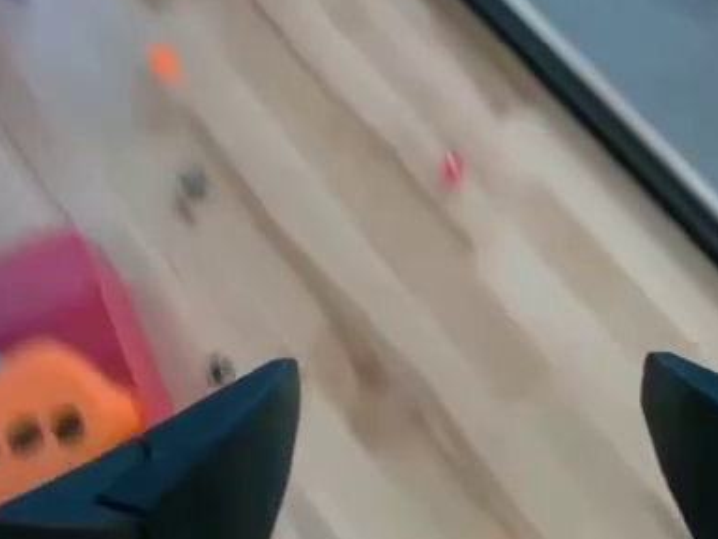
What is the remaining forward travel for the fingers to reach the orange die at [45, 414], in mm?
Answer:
Around 173 millimeters
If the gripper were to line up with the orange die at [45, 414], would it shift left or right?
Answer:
Left
